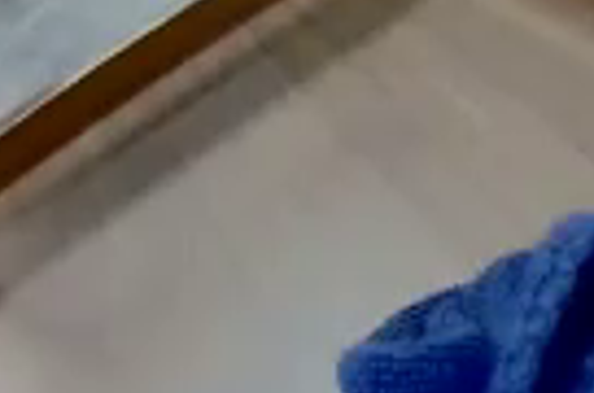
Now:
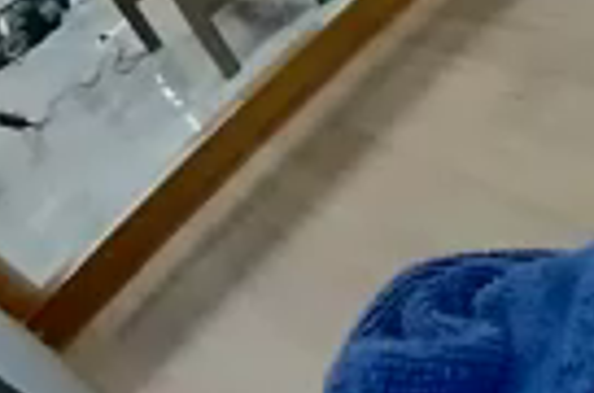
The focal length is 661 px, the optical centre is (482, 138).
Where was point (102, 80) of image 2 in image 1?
out of view
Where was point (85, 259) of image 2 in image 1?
out of view
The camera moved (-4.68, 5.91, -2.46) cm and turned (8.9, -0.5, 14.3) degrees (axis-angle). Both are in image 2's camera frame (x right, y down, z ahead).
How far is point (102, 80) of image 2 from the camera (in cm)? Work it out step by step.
Match in image 1: out of view, so can't triangulate
Depth by eye ≈ 249.8 cm
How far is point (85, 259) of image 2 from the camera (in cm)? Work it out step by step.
Match in image 1: out of view, so can't triangulate
Depth by eye ≈ 20.8 cm
